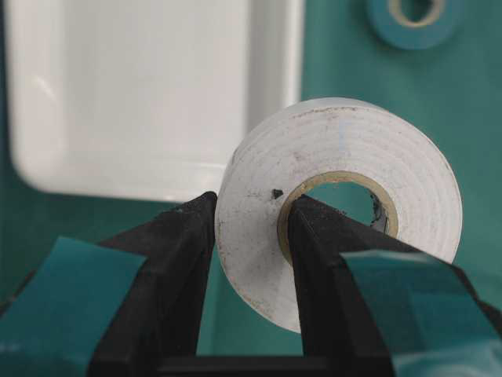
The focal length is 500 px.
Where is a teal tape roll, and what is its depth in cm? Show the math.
Pixel: (406, 34)
Edges: (372, 24), (457, 24)
Span in pixels = 457 - 372 = 85 px
Actual span ≈ 6.7 cm
Depth = focal length × actual span / span in pixels = 500 × 6.7 / 85 = 39.4 cm
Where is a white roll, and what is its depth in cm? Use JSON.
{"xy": [316, 141], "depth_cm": 12.8}
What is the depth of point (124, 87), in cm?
42.3
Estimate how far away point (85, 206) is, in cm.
44.2
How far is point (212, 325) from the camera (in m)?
0.457
